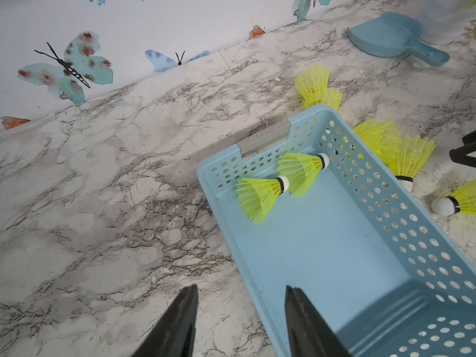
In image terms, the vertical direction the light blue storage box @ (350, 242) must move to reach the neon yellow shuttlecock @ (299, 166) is up.
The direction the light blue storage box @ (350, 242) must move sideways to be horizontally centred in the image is left.
